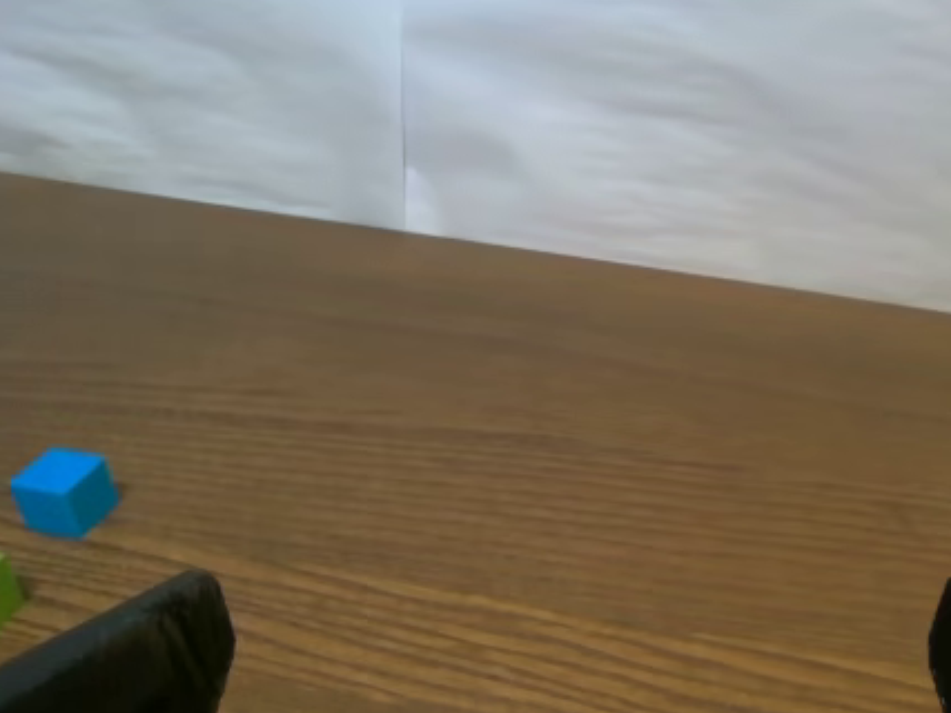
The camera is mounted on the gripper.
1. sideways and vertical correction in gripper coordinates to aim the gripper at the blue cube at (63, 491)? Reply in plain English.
In the end effector's frame, pointing the fingers straight at the blue cube at (63, 491) calls for a shift of 0.224 m left and 0.112 m down.
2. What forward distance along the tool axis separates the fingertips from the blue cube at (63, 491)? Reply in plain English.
Projected onto the approach axis, the distance from the fingertips to the blue cube at (63, 491) comes to 0.174 m.
